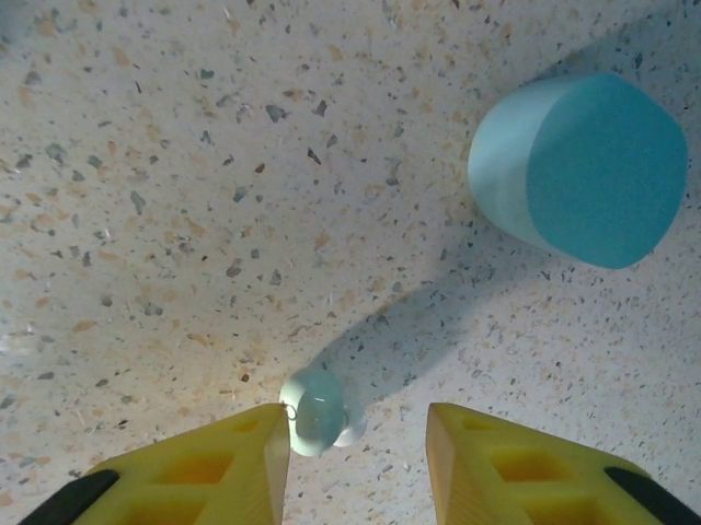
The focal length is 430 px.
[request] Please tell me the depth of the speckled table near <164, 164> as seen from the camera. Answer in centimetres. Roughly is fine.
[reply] 8 cm
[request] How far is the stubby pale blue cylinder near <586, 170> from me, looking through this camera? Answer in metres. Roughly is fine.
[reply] 0.09 m
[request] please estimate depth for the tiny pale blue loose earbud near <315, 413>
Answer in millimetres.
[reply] 98 mm
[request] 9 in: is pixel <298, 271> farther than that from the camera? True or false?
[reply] False
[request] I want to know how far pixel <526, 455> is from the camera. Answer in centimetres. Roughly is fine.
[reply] 7 cm
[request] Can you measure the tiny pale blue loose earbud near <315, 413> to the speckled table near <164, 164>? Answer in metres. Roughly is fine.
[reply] 0.06 m
